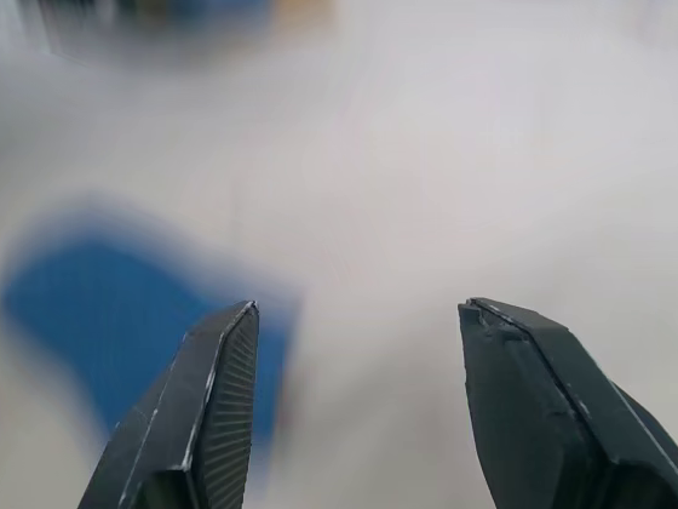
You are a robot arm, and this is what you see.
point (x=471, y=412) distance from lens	0.097 m
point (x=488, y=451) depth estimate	0.082 m
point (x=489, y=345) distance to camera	0.084 m
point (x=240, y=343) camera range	0.081 m
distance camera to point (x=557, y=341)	0.074 m
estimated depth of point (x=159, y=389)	0.067 m
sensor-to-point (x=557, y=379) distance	0.067 m
